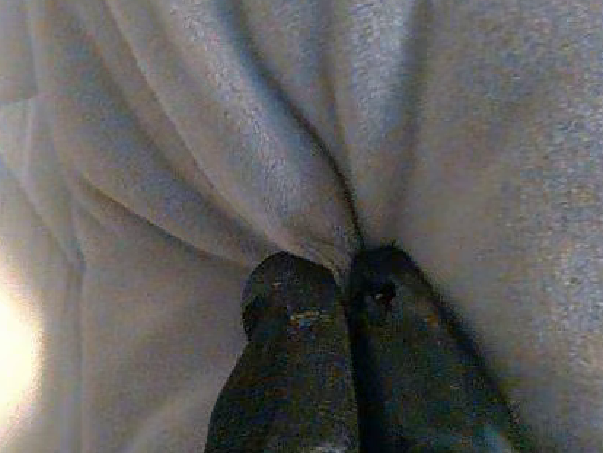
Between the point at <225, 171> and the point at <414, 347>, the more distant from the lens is the point at <225, 171>.
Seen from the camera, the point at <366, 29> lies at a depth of 3 inches.
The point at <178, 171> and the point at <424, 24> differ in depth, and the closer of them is the point at <424, 24>.
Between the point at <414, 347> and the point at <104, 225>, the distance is 3 inches.
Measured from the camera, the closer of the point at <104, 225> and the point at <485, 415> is the point at <485, 415>.
